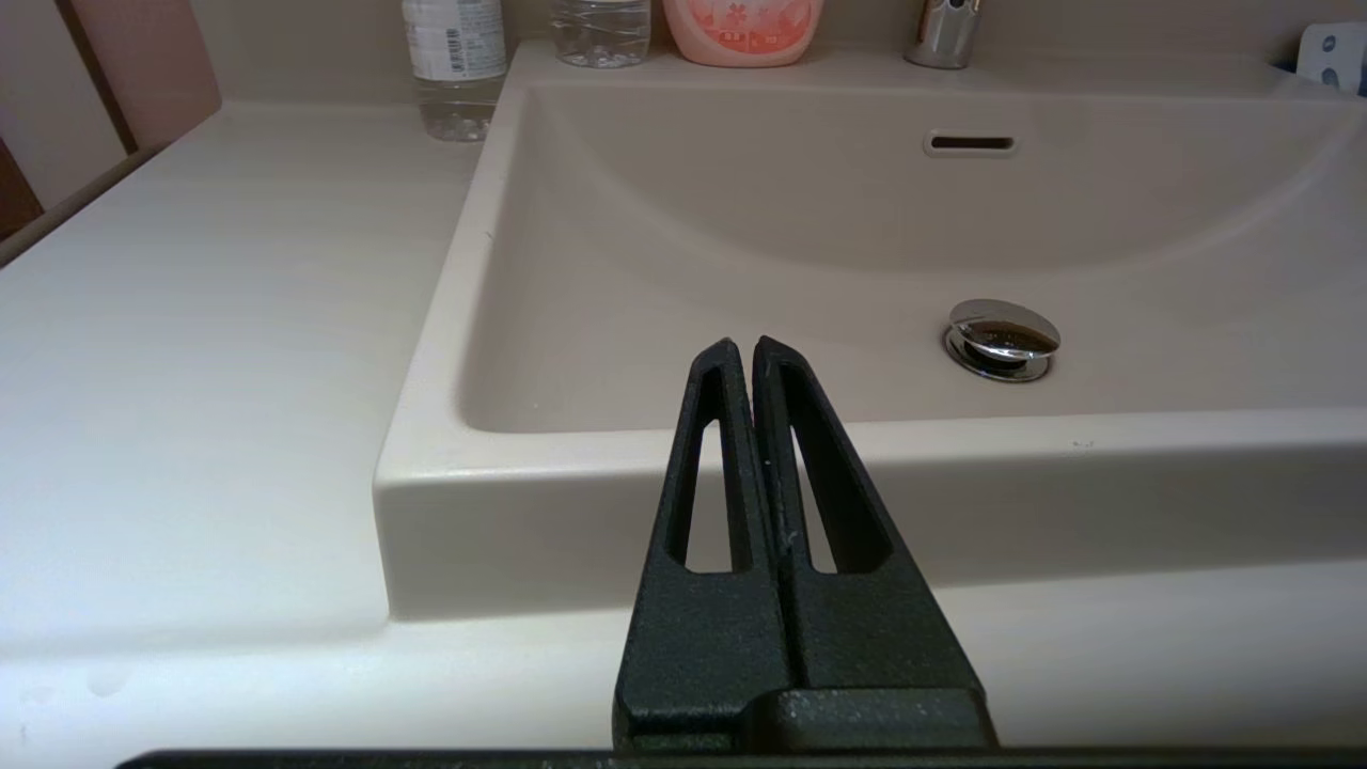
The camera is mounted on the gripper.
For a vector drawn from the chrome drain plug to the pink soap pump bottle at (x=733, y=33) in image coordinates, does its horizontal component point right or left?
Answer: left
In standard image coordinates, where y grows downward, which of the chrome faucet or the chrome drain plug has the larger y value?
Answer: the chrome drain plug
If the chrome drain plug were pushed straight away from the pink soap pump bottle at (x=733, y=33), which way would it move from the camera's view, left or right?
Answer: right
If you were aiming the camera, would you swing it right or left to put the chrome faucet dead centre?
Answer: right
